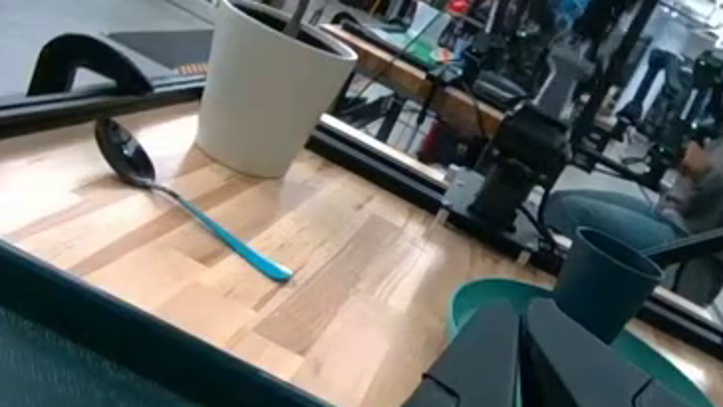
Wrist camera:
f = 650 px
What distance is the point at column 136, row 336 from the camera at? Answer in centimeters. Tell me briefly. In this image, the depth of the point at column 136, row 336 is roughly 35.1 cm.
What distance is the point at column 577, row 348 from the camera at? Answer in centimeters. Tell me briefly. In this image, the depth of the point at column 577, row 348 is roughly 8.0 cm.
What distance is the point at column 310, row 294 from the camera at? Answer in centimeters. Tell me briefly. In this image, the depth of the point at column 310, row 294 is roughly 48.9 cm.
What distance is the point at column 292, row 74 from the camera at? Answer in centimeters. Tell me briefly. In this image, the depth of the point at column 292, row 74 is roughly 59.2 cm.
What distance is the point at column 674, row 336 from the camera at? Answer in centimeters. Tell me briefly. In this image, the depth of the point at column 674, row 336 is roughly 71.7 cm.
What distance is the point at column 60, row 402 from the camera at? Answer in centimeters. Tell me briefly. In this image, the depth of the point at column 60, row 402 is roughly 31.6 cm.
